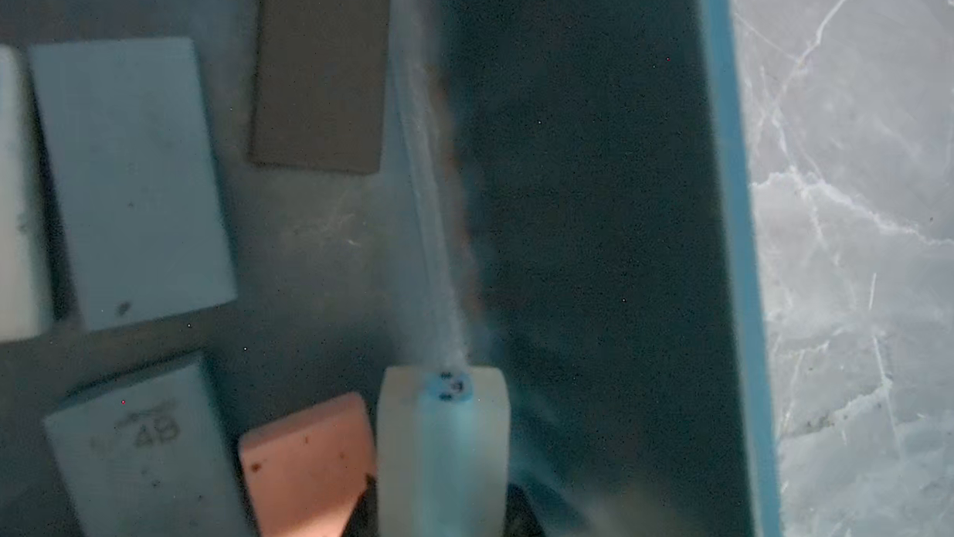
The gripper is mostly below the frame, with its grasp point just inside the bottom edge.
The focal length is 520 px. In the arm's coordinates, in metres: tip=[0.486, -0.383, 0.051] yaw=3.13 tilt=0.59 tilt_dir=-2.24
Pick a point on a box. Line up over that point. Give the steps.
Box: pixel (585, 127)
Where the gripper would land: (444, 514)
Offset right in the picture ≈ 0.017 m
Offset up in the picture ≈ 0.064 m
Picture right, in the arm's axes = (cos(yaw), sin(yaw)) = (cos(3.13), sin(3.13)) = (-1.000, 0.012)
Picture up, in the arm's axes = (-sin(yaw), cos(yaw)) = (-0.012, -1.000)
Move = offset right × picture right + offset up × picture up = 0.017 × (-1.000, 0.012) + 0.064 × (-0.012, -1.000) = (-0.018, -0.064) m
Goal = tip + move = (0.486, -0.383) + (-0.018, -0.064) = (0.468, -0.447) m
Distance to move = √((-0.018)² + (-0.064)²) = 0.066 m
Lined up to begin with (within 0.02 m)? 0.066 ≥ 0.02, so no
